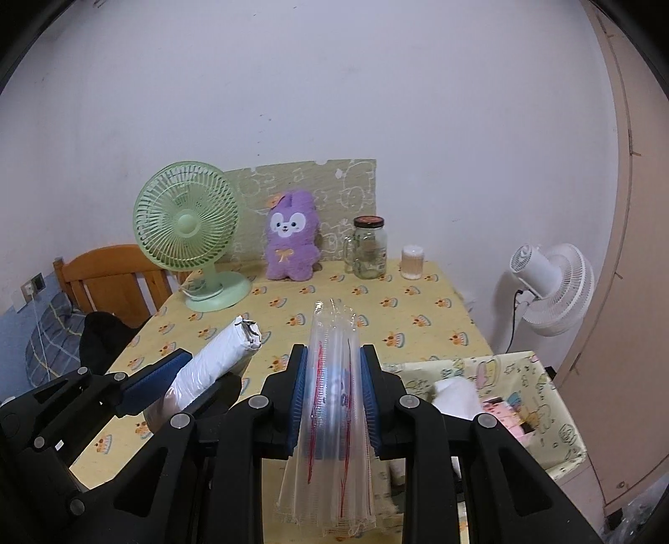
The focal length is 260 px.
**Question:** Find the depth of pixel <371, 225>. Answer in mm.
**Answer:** 566 mm.

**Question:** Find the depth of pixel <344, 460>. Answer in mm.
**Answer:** 77 mm.

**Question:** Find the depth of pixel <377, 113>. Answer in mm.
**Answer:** 536 mm.

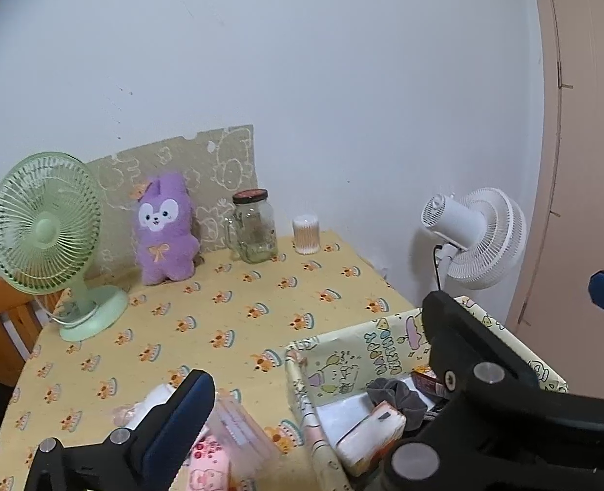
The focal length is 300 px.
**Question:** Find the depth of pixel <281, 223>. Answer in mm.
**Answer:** 739 mm.

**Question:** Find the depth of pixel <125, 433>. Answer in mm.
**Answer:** 66 mm.

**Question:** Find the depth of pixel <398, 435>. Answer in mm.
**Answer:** 174 mm.

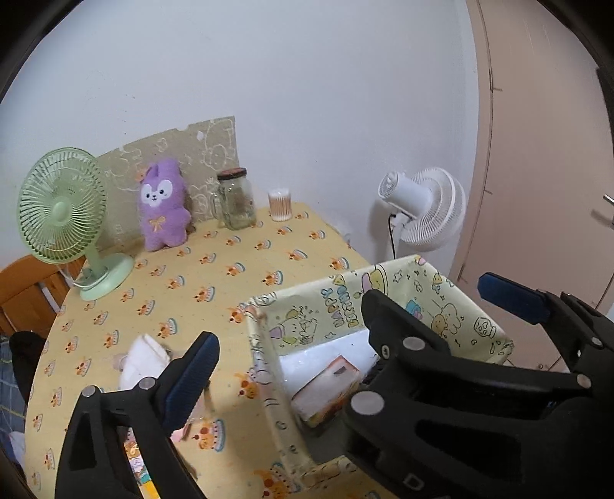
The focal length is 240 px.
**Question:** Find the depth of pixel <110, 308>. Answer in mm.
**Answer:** 332 mm.

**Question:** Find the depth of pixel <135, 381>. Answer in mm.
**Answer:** 189 mm.

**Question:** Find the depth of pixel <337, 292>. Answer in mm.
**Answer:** 227 mm.

